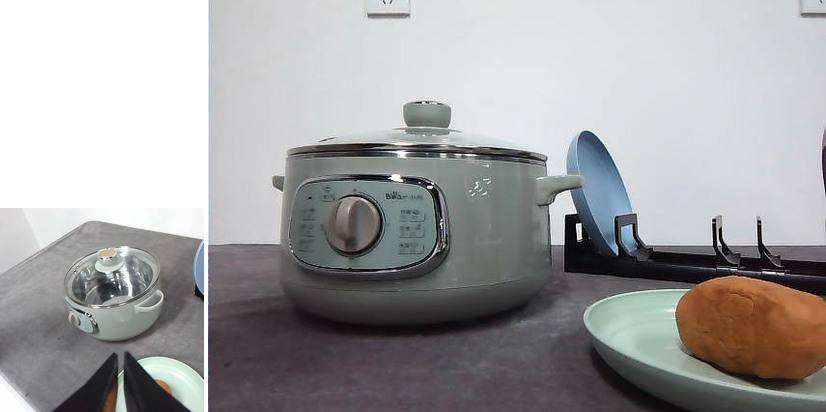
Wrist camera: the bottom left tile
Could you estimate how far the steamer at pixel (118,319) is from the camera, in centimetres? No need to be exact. 47
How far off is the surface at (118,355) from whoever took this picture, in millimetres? 525
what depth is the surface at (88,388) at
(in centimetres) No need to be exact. 7
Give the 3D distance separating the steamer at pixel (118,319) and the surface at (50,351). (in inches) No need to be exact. 9
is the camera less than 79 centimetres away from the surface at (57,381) Yes
